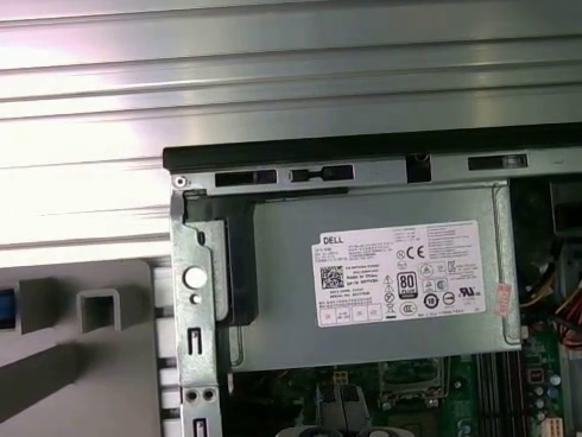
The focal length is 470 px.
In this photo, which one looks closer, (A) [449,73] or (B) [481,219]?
(B) [481,219]

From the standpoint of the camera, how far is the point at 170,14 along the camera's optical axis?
388 mm

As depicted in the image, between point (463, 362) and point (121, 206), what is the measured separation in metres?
0.293

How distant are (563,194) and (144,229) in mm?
296

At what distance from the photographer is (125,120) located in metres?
0.385

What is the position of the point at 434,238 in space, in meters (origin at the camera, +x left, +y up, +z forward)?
(-0.066, -0.009, 0.213)

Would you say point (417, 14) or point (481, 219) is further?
point (417, 14)

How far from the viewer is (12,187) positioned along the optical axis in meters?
0.385

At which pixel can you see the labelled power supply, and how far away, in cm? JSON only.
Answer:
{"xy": [385, 278], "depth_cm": 21.3}

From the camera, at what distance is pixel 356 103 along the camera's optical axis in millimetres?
380

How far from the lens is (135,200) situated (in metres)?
0.381

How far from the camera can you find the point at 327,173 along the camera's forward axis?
0.678ft

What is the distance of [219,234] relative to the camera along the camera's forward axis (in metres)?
0.204

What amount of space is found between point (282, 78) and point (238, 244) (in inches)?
8.48

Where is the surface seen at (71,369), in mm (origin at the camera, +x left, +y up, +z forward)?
(168, -116, 364)

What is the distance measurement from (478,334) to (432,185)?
0.071 meters

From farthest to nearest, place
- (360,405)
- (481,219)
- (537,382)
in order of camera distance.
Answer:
1. (537,382)
2. (481,219)
3. (360,405)

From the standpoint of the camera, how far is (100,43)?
1.276 feet
